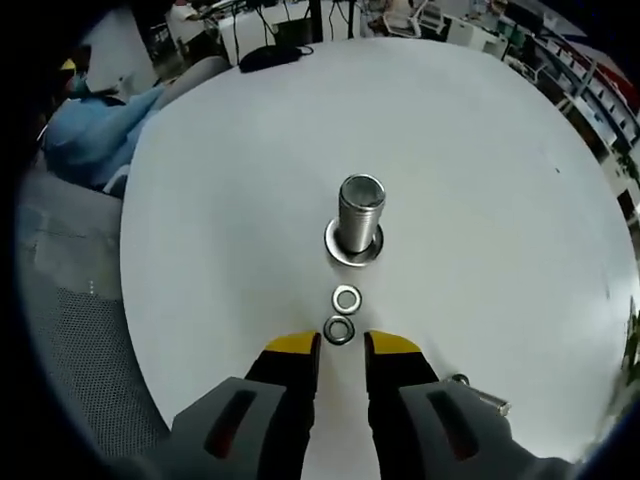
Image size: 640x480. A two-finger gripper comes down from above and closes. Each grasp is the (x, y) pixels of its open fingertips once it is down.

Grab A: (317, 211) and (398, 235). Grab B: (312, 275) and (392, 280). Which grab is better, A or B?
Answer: A

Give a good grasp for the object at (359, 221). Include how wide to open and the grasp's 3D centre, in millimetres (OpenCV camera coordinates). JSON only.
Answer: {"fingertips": [[316, 216], [397, 237]], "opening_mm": 43, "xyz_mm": [11, -7, 107]}

